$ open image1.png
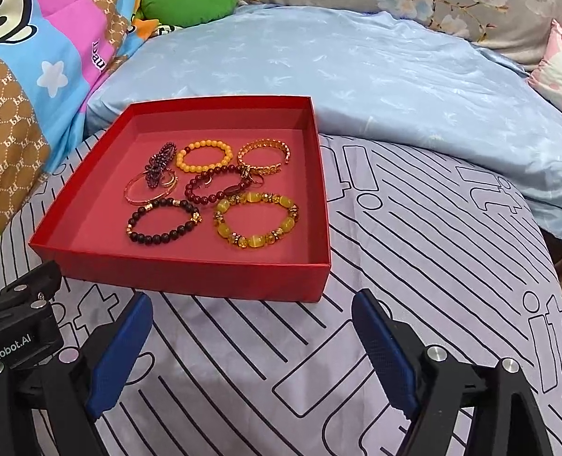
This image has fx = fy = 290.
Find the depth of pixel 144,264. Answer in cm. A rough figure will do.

Pixel 144,264 has a depth from the camera of 17cm.

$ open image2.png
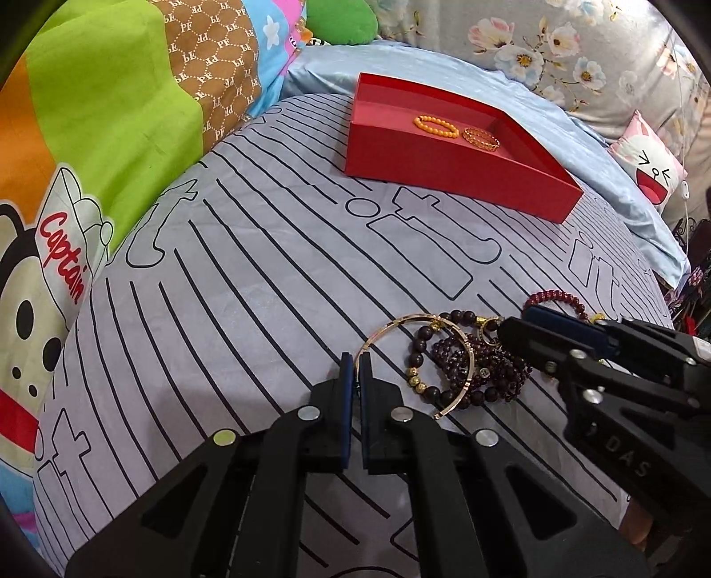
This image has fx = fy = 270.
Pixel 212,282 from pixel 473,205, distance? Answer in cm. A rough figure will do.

The real-world distance between pixel 212,282 and pixel 473,205 is approximately 21cm.

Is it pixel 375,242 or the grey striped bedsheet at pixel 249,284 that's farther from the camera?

Comparing how far pixel 375,242 and the grey striped bedsheet at pixel 249,284 are from the camera, the farther is pixel 375,242.

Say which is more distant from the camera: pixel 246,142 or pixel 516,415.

Seen from the camera, of pixel 246,142 and pixel 516,415 the further one is pixel 246,142.

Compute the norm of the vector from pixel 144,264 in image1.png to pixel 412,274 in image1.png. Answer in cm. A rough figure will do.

The vector from pixel 144,264 in image1.png to pixel 412,274 in image1.png has a length of 21cm.

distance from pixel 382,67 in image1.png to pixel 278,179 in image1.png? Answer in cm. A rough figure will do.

Straight-line distance, pixel 382,67 in image1.png to pixel 278,179 in image1.png: 35cm.

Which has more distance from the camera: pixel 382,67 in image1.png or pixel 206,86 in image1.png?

Between pixel 206,86 in image1.png and pixel 382,67 in image1.png, the more distant from the lens is pixel 382,67 in image1.png.

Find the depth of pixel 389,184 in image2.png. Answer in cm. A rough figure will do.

The scene depth at pixel 389,184 in image2.png is 22cm.

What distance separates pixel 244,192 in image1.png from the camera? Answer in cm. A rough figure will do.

Looking through the camera, pixel 244,192 in image1.png is about 28cm away.

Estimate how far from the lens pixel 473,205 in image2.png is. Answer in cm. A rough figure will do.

The distance from the camera to pixel 473,205 in image2.png is 22cm.

